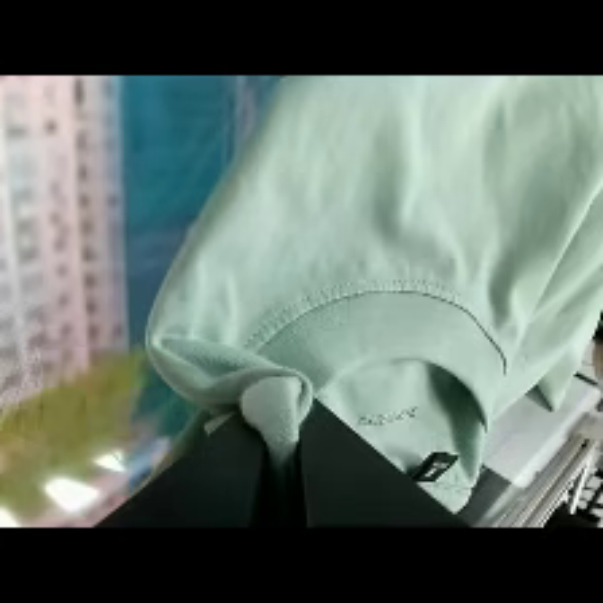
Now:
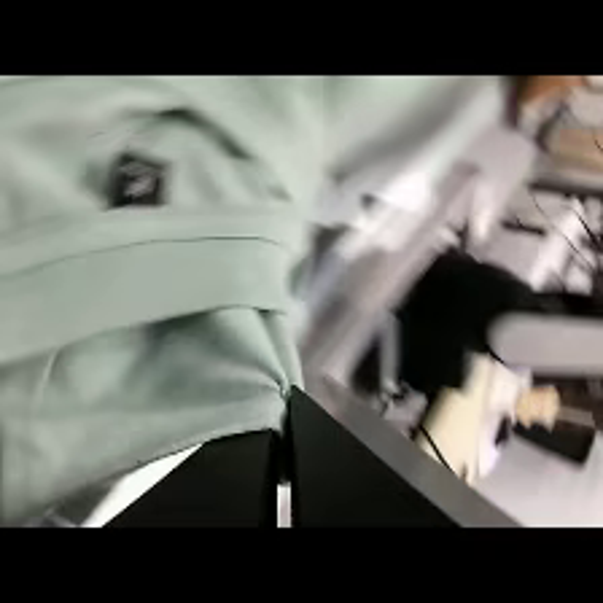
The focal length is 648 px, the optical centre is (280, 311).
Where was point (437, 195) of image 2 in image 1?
[563, 462]
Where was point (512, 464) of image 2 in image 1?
out of view
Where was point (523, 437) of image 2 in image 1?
out of view
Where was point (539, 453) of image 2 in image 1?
out of view
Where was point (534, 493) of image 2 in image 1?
out of view
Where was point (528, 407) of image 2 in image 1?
out of view
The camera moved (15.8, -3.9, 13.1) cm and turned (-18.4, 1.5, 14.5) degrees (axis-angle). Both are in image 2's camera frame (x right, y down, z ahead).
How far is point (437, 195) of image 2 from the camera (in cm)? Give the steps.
In image 1: (563, 462)
Lens distortion: small
Corrected for the turn = (563, 462) rotated by (18.4, -1.5, -14.5) degrees = (544, 181)
Parallax in x = 544 - 437 = 107 px
Pixels from centre = 544 - 280 = 264 px
Depth = (focal length * move right - pixels from centre * move ahead) / parallax = (648 * 15.8 - 264 * 13.1) / 107 = (10238.4 - 3458.4) / 107 = 6780 / 107 = 63.4 cm
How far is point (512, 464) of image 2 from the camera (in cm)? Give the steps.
In image 1: out of view, so can't triangulate
Depth by eye ~ 246.7 cm
